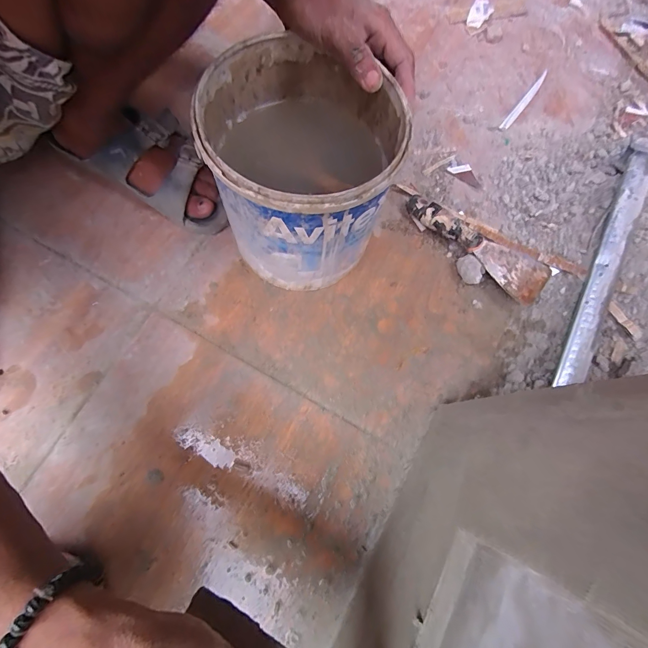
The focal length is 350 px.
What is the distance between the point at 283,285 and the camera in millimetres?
439

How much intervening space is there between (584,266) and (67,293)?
0.63 m

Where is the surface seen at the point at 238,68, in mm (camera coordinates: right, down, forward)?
(-79, -236, 326)

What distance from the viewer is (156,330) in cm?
42.6

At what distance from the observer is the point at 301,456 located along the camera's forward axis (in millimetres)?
395

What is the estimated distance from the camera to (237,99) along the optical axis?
1.139 ft

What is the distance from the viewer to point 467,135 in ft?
1.73

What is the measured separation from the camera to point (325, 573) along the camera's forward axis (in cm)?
36.8

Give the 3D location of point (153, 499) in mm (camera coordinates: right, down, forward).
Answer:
(-184, 190, 381)

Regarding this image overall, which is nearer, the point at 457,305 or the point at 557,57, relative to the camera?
the point at 457,305

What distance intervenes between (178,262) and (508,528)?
43.1 centimetres

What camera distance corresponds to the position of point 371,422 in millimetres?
407

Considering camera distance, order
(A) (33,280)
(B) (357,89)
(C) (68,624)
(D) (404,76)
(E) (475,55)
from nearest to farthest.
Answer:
1. (C) (68,624)
2. (D) (404,76)
3. (B) (357,89)
4. (A) (33,280)
5. (E) (475,55)

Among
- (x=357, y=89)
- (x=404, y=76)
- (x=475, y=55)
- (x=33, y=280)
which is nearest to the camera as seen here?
(x=404, y=76)

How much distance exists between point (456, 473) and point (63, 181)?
571 mm

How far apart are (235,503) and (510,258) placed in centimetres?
43.8

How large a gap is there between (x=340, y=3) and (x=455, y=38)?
40.1 centimetres

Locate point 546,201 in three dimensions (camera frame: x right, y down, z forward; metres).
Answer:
(0.307, -0.169, 0.486)

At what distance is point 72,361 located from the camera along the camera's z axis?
40.8cm

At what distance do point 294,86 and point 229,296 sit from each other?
0.789ft

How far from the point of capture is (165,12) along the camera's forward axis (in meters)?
0.25

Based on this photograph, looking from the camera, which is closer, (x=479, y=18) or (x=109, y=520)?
(x=109, y=520)

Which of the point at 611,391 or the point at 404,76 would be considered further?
the point at 404,76
